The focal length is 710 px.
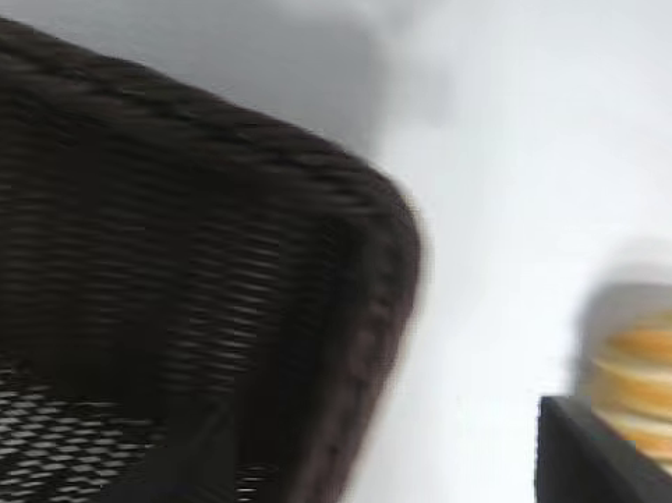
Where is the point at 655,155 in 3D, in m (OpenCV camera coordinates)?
(0.140, -0.042, 0.310)

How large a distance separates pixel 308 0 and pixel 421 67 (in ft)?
0.18

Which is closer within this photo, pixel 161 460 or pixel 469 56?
pixel 161 460

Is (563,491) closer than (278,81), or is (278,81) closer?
(563,491)

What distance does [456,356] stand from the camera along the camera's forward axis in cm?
32.1

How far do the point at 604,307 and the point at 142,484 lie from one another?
0.884 ft

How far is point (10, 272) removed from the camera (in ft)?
1.04

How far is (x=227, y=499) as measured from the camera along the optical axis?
11.6 cm

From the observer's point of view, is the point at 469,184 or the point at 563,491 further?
the point at 469,184

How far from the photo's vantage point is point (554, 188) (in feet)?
1.03

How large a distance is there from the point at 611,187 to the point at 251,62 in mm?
168

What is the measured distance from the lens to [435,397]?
0.32 m

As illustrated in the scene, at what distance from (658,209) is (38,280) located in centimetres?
27.5

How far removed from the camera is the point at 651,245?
1.046 ft

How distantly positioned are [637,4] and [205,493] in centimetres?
28.8

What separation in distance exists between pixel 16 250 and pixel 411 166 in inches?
6.83

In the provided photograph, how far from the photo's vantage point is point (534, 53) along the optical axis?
30.9cm

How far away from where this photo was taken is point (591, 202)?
31.3cm

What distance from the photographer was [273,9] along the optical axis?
1.026ft

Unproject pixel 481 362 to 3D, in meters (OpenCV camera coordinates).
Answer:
(0.066, 0.051, 0.320)

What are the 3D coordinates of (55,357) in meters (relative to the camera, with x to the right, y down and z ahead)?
(-0.121, 0.046, 0.318)
